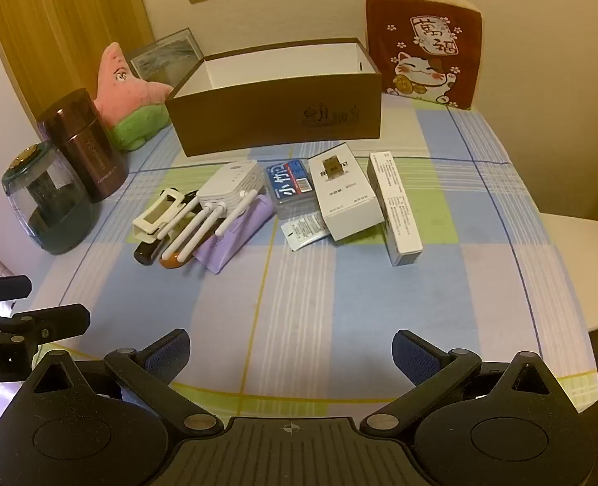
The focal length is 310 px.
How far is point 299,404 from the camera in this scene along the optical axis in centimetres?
24.2

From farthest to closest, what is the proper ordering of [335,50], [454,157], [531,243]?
[335,50] → [454,157] → [531,243]

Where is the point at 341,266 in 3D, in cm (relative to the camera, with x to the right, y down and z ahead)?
(4.6, 2.5, 33.2)

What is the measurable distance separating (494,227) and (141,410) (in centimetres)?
40.8

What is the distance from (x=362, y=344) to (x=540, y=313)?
207 mm

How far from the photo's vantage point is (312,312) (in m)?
0.30

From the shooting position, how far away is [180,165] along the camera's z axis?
0.51 meters

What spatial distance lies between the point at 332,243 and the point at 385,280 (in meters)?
0.08

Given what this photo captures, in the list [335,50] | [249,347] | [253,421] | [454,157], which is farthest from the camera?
[335,50]

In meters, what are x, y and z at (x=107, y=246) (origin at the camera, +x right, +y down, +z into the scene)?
(-0.281, 0.003, 0.396)

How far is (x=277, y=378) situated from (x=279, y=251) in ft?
0.48

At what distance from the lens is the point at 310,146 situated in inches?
19.26

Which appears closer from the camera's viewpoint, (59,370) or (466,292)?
(59,370)

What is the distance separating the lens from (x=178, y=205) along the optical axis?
38.7 centimetres

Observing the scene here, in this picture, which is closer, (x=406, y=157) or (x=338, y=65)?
(x=406, y=157)

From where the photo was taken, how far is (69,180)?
0.36 metres

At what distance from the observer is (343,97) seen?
42.8cm

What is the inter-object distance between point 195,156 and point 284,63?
0.962ft

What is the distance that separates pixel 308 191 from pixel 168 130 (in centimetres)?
41.4

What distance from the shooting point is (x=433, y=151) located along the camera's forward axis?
0.45m

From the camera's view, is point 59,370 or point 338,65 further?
point 338,65

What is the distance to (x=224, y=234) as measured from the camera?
1.172ft

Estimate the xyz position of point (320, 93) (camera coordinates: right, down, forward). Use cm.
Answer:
(3.3, -22.2, 42.4)
